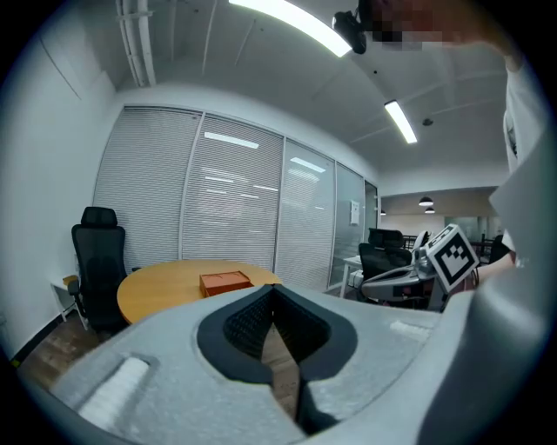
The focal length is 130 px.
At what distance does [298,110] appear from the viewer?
1.80 m

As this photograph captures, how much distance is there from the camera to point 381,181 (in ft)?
10.06

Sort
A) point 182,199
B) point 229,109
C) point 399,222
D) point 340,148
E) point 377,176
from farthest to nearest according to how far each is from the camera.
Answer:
1. point 399,222
2. point 377,176
3. point 340,148
4. point 229,109
5. point 182,199

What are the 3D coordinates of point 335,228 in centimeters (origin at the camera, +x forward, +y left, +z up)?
(215.7, -99.1, -11.4)

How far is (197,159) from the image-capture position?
3.867ft

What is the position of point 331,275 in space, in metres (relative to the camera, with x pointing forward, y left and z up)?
(2.154, -0.948, -0.976)

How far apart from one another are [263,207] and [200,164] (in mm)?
843

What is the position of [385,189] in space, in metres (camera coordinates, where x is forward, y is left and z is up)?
(2.979, -2.979, 0.878)

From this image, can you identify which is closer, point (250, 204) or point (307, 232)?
point (250, 204)

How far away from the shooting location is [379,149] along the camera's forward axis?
2.81 meters

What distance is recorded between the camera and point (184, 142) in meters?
1.10

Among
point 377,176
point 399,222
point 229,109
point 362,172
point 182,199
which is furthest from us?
point 399,222

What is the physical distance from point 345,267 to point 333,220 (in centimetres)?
88.9

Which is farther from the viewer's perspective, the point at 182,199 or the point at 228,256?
the point at 228,256

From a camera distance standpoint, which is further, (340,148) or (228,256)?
(340,148)

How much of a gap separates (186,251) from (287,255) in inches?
47.18

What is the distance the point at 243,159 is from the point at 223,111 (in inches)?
27.78

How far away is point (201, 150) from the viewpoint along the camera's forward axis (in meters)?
1.19

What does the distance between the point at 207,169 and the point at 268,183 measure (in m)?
0.72

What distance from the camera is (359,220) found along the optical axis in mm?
2567

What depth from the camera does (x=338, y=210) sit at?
7.255 feet

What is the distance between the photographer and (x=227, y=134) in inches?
51.79

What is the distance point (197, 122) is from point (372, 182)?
3808 mm
